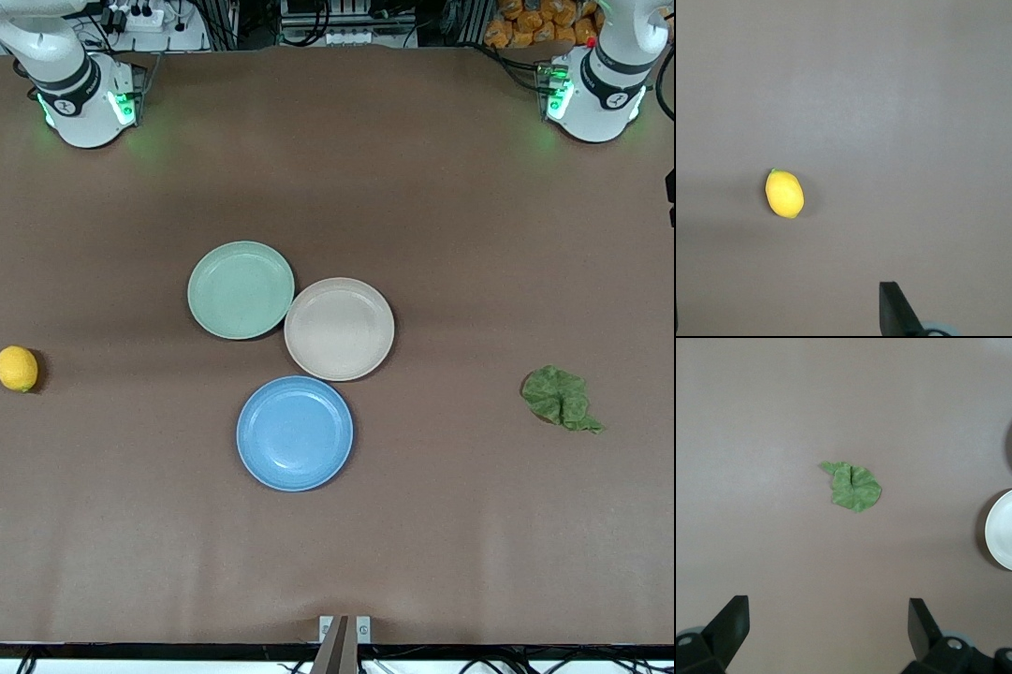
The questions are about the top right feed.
### How far must the jaws travel forward to reach the level of the lemon seen at column 783, row 193?
[A] 255 millimeters
[B] 662 millimeters
[C] 410 millimeters
[D] 158 millimeters
[C]

